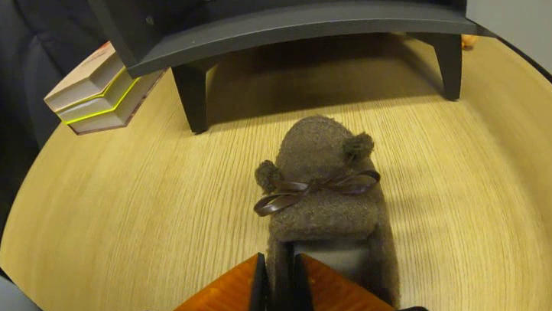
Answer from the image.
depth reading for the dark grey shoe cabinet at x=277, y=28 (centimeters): 16.4
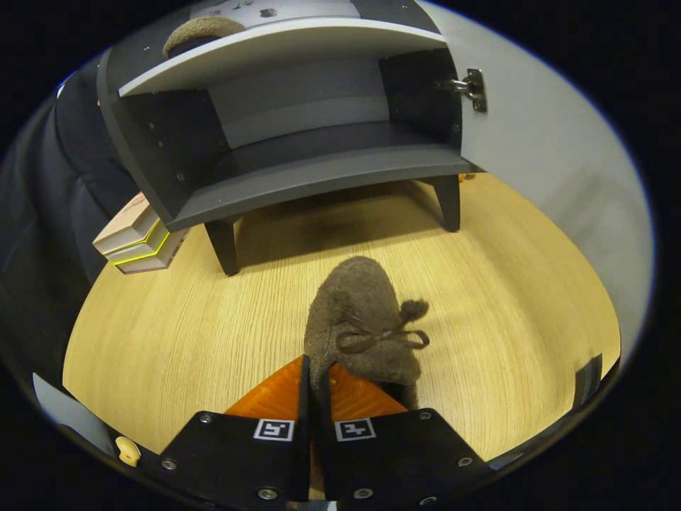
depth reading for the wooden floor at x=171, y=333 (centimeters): 21.5
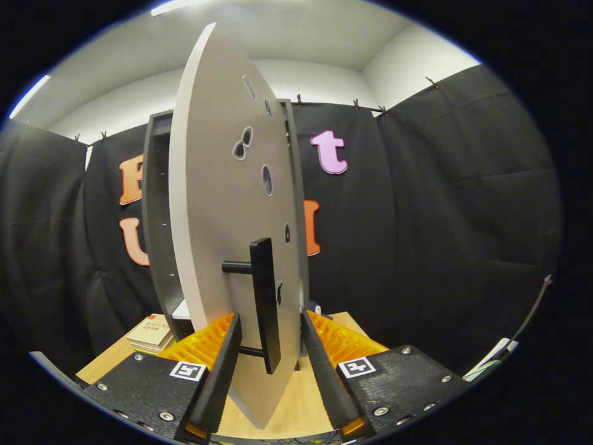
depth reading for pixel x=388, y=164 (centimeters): 96.6
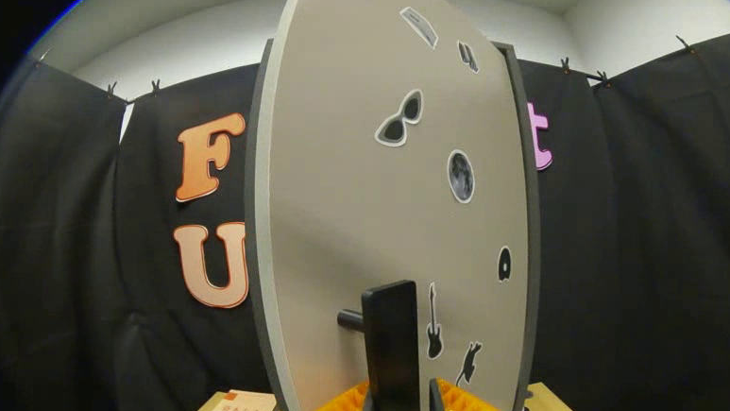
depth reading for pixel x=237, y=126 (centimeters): 83.3
